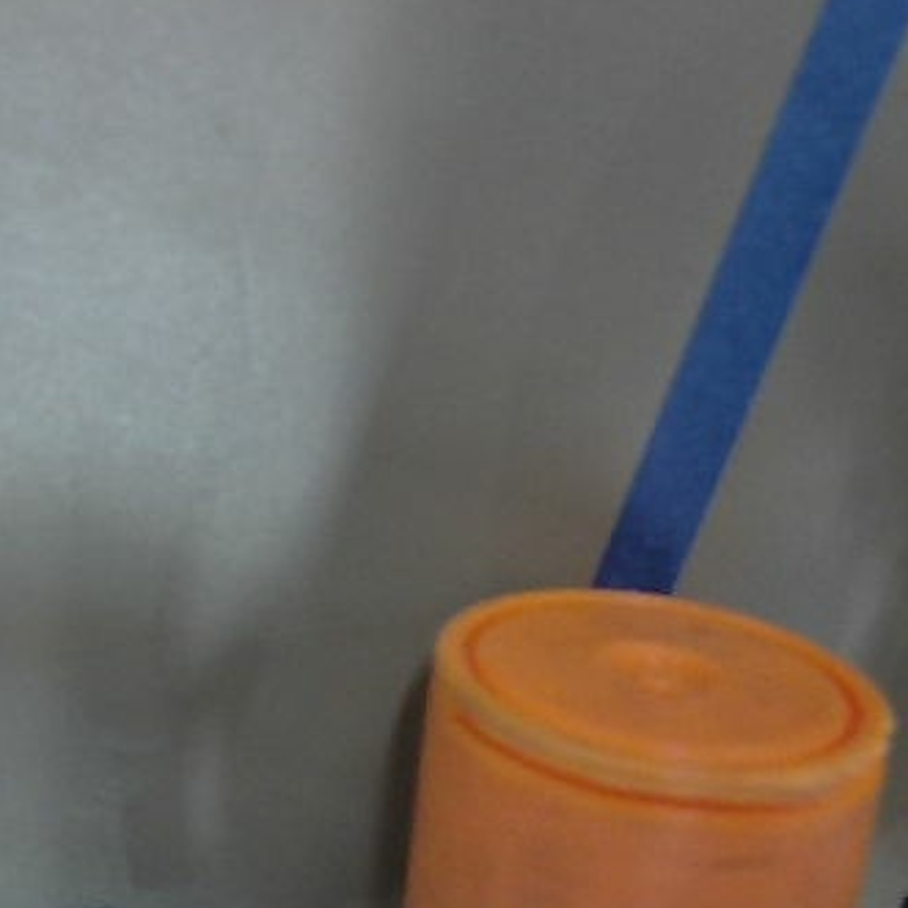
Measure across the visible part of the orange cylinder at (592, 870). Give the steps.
Actual size ≈ 4.5 cm
Opposite edges: (410, 850), (853, 900)
Size in the image = √((853 - 410)² + (900 - 850)²) = 446 px
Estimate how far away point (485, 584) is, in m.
0.151
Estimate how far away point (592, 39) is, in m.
0.136
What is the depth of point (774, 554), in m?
0.154
